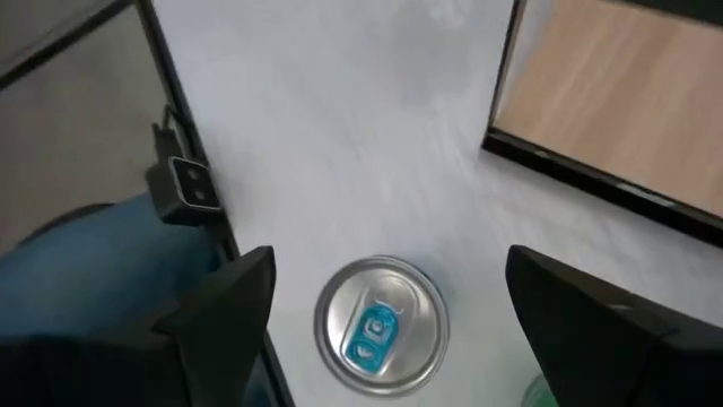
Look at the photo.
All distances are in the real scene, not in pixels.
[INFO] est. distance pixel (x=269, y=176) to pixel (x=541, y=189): 0.211 m
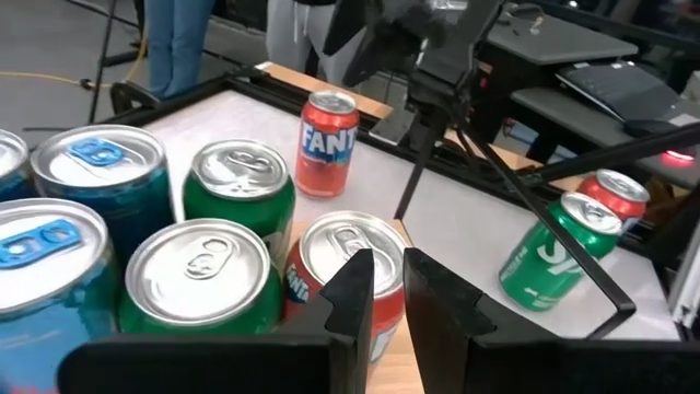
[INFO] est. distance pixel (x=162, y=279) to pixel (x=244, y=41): 3.530 m
